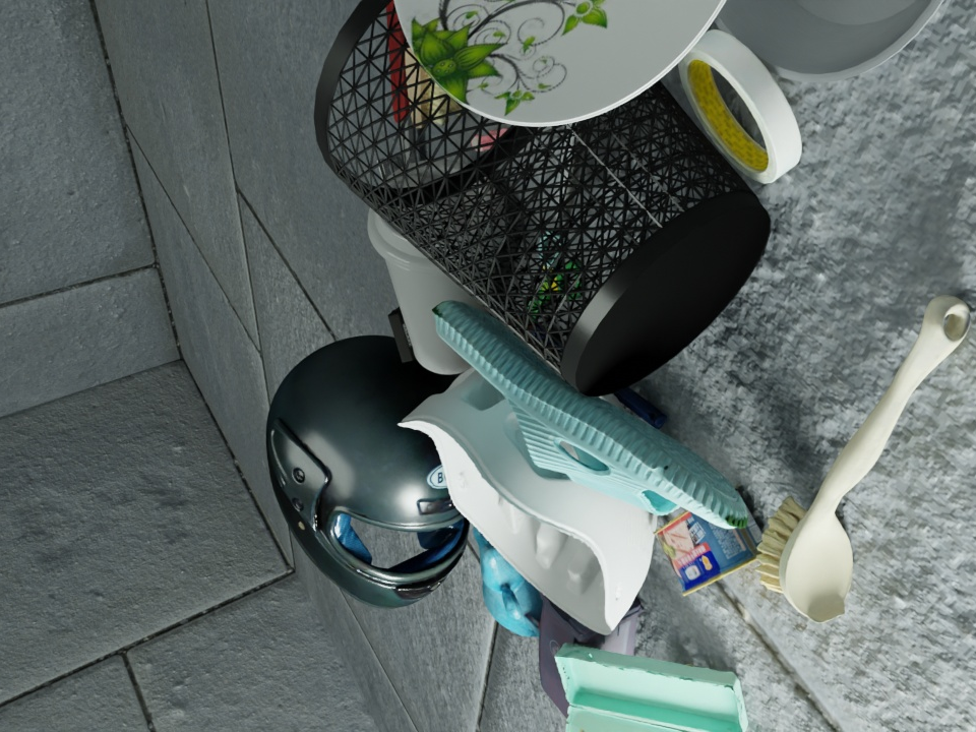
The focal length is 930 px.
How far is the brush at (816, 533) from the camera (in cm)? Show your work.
Edges: (938, 296), (799, 614)
Actual span across the line of sight: about 21.7 cm
Span in the image = sqrt((938 - 799)^2 + (614 - 296)^2) = 347 px
Depth = focal length * actual span / span in the image = 930 * 21.7 / 347 = 58.2 cm
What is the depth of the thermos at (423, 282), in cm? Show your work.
Edges: (372, 209), (435, 373)
Actual span across the line of sight: about 17.9 cm
Span in the image = sqrt((435 - 372)^2 + (373 - 209)^2) = 176 px
Depth = focal length * actual span / span in the image = 930 * 17.9 / 176 = 94.6 cm
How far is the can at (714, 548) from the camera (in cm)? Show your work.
Edges: (669, 561), (754, 521)
Actual span across the line of sight: about 7.6 cm
Span in the image = sqrt((754 - 669)^2 + (561 - 521)^2) = 94 px
Depth = focal length * actual span / span in the image = 930 * 7.6 / 94 = 75.2 cm
